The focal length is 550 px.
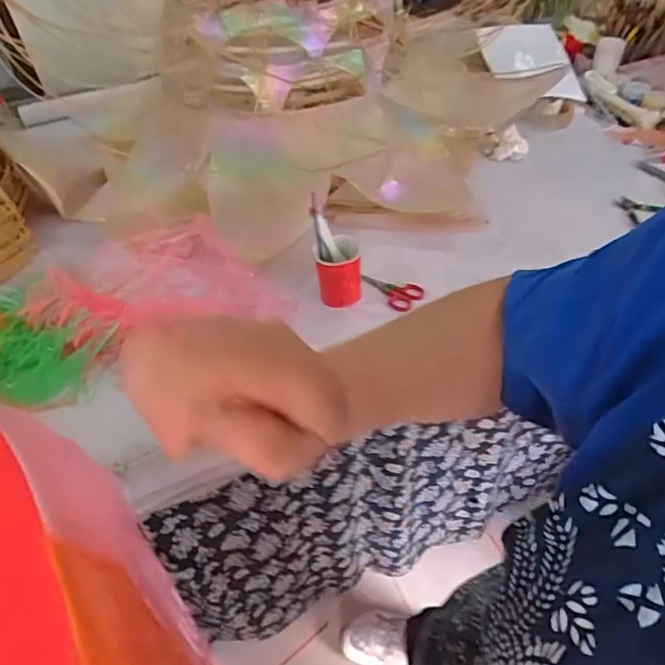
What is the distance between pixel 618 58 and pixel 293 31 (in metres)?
0.83

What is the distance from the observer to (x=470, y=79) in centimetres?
96.7

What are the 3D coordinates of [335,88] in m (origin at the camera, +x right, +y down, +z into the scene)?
(0.007, -0.437, 0.991)

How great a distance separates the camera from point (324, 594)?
1.28 m

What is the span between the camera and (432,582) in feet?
4.26

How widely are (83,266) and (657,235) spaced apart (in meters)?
1.01

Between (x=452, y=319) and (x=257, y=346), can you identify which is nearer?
(x=257, y=346)

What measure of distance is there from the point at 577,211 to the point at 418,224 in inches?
13.97

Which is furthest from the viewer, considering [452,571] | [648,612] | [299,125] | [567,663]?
[452,571]

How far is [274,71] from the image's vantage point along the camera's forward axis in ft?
3.20

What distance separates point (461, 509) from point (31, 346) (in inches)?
36.55

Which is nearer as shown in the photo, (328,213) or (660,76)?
(328,213)

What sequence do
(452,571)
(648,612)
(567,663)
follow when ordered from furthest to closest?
1. (452,571)
2. (567,663)
3. (648,612)

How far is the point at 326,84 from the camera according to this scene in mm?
982

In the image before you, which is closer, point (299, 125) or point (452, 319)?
point (452, 319)

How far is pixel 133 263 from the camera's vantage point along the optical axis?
1015mm

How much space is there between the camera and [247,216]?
1.01 metres

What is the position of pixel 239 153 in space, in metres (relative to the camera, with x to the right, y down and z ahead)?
(-0.167, -0.322, 0.999)

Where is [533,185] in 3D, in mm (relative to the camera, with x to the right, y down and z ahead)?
(415, -305, 1128)

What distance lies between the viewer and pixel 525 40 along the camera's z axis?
1372 millimetres

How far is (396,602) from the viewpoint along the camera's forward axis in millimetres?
1273

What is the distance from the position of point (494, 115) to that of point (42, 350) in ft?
3.00

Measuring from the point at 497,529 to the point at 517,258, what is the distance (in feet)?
2.33
